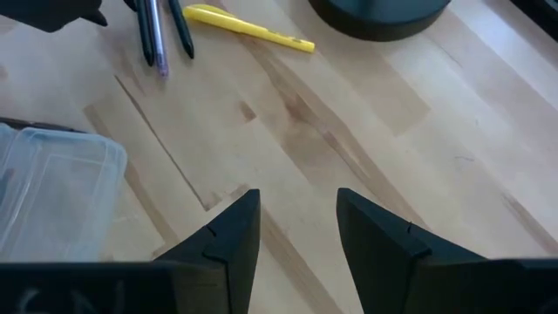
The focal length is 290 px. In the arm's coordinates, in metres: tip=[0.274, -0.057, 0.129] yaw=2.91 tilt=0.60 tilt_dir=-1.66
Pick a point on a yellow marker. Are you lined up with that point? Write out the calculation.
Yellow marker: at (248, 29)
Spot straight below the gripper: (304, 215)
Error right in the picture ≈ -0.052 m
Error up in the picture ≈ 0.180 m
Picture right, in the arm's axes = (cos(yaw), sin(yaw)) = (cos(2.91), sin(2.91)) = (-0.973, 0.230)
Picture up, in the arm's axes = (-sin(yaw), cos(yaw)) = (-0.230, -0.973)
Move = error right × picture right + error up × picture up = -0.052 × (-0.973, 0.230) + 0.180 × (-0.230, -0.973) = (0.009, -0.187) m
Target = tip + move = (0.274, -0.057) + (0.009, -0.187) = (0.283, -0.244) m
Distance to move = √(0.009² + (-0.187)²) = 0.187 m
Lined up (within 0.02 m)? 0.187 ≥ 0.02, so no
